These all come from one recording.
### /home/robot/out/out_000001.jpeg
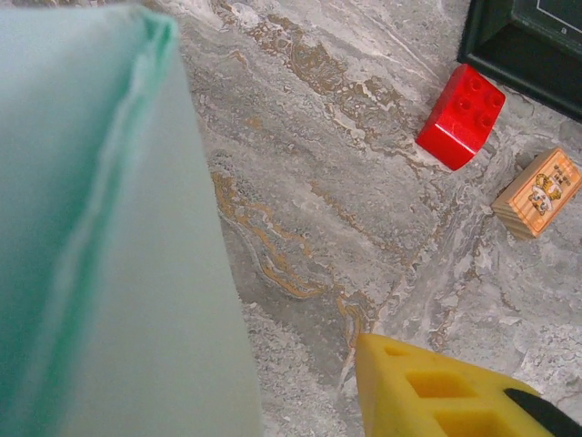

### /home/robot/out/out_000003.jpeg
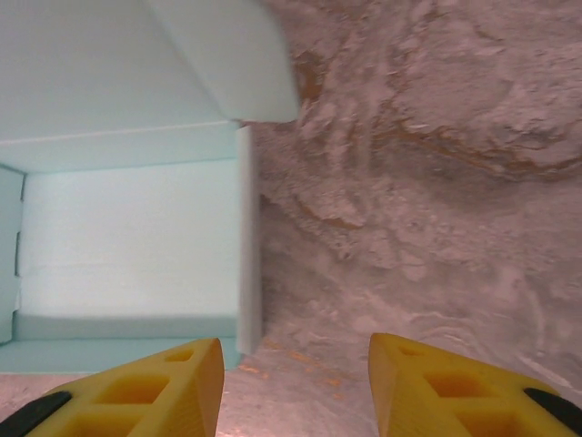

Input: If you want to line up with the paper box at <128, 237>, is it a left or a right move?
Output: Left.
